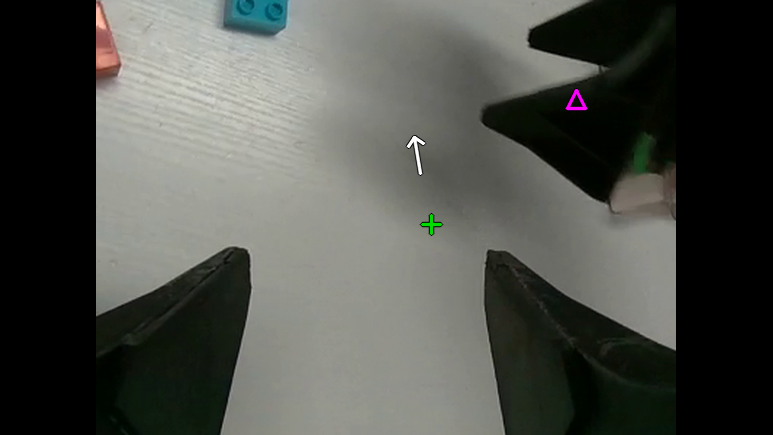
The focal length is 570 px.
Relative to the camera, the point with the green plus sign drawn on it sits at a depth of 15.7 in.
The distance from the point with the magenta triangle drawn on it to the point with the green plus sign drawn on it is 6.3 in.
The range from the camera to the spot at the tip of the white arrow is 15.2 in.
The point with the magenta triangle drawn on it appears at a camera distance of 10.3 in.
